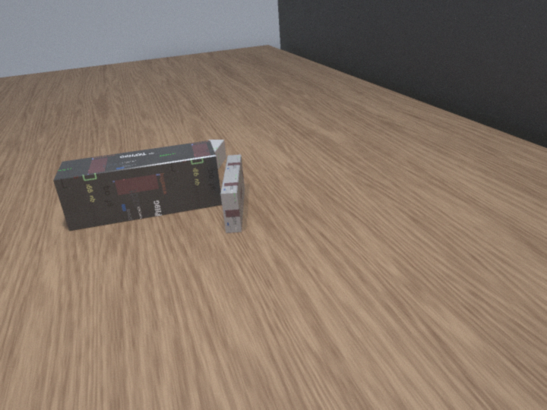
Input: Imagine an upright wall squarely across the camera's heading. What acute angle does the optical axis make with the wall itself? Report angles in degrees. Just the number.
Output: 63
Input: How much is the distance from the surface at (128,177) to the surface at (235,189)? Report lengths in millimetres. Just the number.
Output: 131
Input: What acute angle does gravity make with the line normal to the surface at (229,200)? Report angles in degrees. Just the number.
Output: 90
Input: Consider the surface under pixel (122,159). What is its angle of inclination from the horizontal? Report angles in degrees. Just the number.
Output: 0
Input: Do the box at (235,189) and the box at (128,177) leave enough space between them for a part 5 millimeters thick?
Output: yes
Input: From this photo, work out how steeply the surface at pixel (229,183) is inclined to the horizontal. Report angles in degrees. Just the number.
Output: 0
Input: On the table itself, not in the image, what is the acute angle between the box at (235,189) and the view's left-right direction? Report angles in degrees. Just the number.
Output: 89
